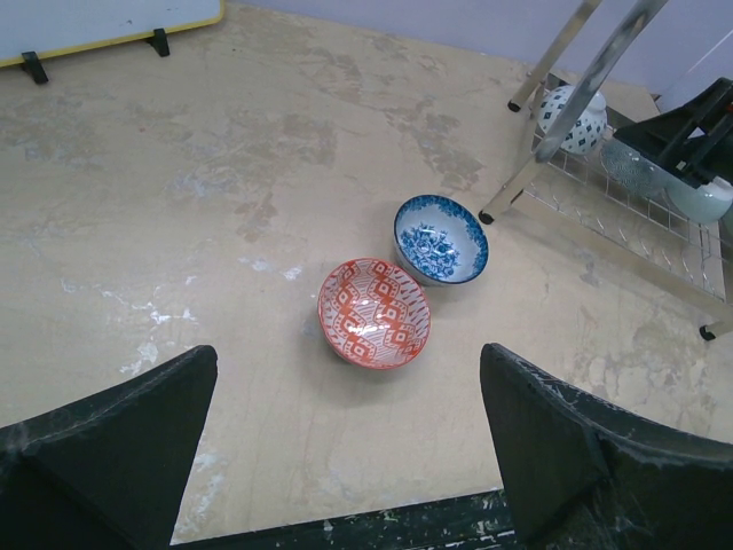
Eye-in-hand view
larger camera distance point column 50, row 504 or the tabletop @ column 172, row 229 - the tabletop @ column 172, row 229
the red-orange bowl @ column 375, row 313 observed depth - 49 centimetres
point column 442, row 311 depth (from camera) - 54 centimetres
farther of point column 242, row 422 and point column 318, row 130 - point column 318, row 130
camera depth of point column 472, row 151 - 68 centimetres
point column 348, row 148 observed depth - 61 centimetres
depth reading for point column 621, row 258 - 59 centimetres
